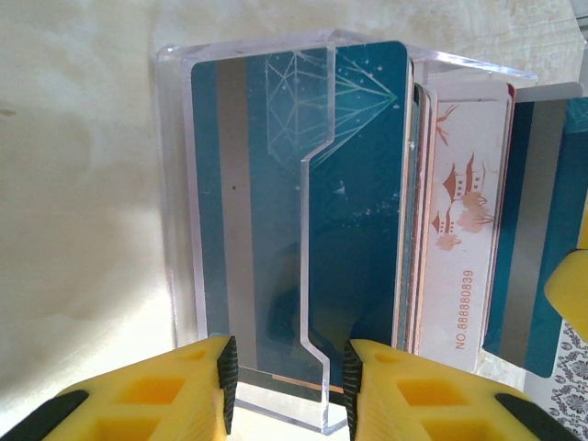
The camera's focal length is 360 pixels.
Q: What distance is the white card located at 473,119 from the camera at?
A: around 114 mm
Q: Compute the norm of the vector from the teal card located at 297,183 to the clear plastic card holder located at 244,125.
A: around 20 mm
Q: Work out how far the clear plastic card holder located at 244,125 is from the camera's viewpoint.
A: around 92 mm
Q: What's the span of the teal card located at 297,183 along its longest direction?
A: around 84 mm
